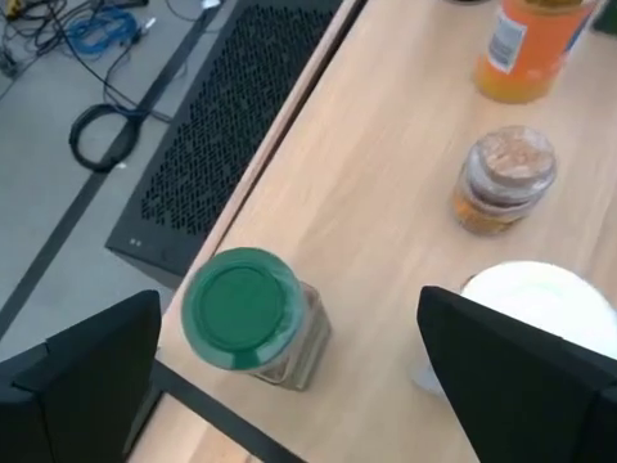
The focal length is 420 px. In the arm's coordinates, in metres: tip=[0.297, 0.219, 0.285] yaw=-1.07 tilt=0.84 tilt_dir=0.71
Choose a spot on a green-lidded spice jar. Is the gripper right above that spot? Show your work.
Green-lidded spice jar: at (256, 320)
Going straight down, the gripper lands at: (334, 381)
Gap right in the image ≈ -0.018 m
Gap up in the image ≈ 0.006 m
Image right, in the arm's axes = (cos(yaw), sin(yaw)) = (cos(-1.07), sin(-1.07)) = (0.480, -0.877)
Image up, in the arm's axes = (-sin(yaw), cos(yaw)) = (0.877, 0.480)
Move = gap right · image right + gap up · image up = -0.018 · (0.480, -0.877) + 0.006 · (0.877, 0.480) = (-0.003, 0.019) m
Goal = tip + move = (0.297, 0.219) + (-0.003, 0.019) = (0.294, 0.238) m
Distance to move = √((-0.003)² + 0.019²) = 0.019 m
Lined up (within 0.02 m)? 0.019 < 0.02, so yes
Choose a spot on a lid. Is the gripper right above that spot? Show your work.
Lid: at (532, 291)
Going straight down, the gripper lands at: (334, 381)
Gap right in the image ≈ 0.069 m
Gap up in the image ≈ 0.010 m
Image right, in the arm's axes = (cos(yaw), sin(yaw)) = (cos(-1.07), sin(-1.07)) = (0.480, -0.877)
Image up, in the arm's axes = (-sin(yaw), cos(yaw)) = (0.877, 0.480)
Move = gap right · image right + gap up · image up = 0.069 · (0.480, -0.877) + 0.010 · (0.877, 0.480) = (0.042, -0.056) m
Goal = tip + move = (0.297, 0.219) + (0.042, -0.056) = (0.339, 0.163) m
Distance to move = √(0.042² + (-0.056)²) = 0.070 m
Lined up (within 0.02 m)? 0.070 ≥ 0.02, so no
